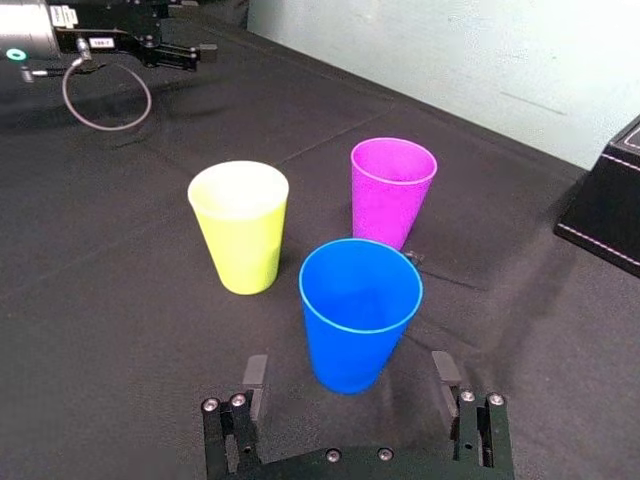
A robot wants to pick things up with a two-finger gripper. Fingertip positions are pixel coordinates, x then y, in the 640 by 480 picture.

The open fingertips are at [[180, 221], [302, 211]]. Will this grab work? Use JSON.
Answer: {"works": true}

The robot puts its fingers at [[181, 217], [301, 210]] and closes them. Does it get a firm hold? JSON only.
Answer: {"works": true}

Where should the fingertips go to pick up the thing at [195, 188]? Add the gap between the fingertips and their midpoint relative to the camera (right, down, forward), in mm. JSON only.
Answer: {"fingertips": [[179, 227], [303, 216]], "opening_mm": 84, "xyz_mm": [-56, -17, 272]}

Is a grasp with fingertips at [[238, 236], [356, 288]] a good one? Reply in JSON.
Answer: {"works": false, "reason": "slips"}

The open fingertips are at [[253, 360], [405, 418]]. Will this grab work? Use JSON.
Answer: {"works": false, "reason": "slips"}

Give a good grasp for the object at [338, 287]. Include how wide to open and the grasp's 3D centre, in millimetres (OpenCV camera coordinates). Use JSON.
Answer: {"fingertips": [[281, 297], [429, 328]], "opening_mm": 84, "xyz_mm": [17, 37, 220]}

